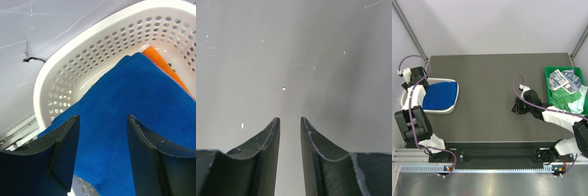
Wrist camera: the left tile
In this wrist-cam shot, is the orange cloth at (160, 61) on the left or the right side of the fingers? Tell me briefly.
Easy: right.

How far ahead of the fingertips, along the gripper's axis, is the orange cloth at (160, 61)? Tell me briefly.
Roughly 4.5in.

